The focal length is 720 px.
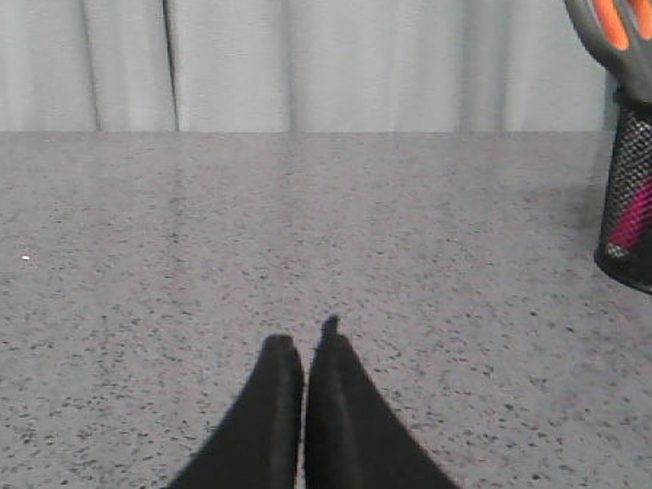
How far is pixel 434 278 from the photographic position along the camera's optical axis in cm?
38.9

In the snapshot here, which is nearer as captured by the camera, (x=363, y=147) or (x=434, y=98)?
(x=363, y=147)

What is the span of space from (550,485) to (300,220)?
0.817 ft

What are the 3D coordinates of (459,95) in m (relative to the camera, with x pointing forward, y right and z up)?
(0.660, 0.124, 0.138)

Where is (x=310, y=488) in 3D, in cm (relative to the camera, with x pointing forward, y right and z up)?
(10.5, -0.2, -3.4)

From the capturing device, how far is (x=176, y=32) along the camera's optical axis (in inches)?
24.22

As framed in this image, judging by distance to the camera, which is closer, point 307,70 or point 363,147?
point 363,147

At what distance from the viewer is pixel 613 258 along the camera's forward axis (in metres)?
0.393

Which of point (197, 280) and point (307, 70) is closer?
point (197, 280)

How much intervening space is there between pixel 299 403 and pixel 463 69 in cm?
60.6

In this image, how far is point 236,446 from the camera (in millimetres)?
81

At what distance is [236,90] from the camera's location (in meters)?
0.642

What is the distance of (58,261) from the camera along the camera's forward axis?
1.321 feet

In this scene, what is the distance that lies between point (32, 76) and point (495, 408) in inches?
20.15

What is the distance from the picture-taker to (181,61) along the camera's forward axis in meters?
0.626

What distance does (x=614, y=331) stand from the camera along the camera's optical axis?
1.124 ft

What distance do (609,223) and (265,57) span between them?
0.352m

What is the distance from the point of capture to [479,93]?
26.47 inches

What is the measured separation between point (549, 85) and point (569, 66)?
0.96 inches

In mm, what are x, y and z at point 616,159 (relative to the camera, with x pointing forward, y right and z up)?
(381, 152, 45)

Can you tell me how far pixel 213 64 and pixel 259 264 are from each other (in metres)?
0.291

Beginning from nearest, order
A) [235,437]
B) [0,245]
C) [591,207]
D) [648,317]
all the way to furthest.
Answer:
[235,437] → [648,317] → [0,245] → [591,207]

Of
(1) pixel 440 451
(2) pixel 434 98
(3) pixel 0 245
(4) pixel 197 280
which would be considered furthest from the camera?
(2) pixel 434 98
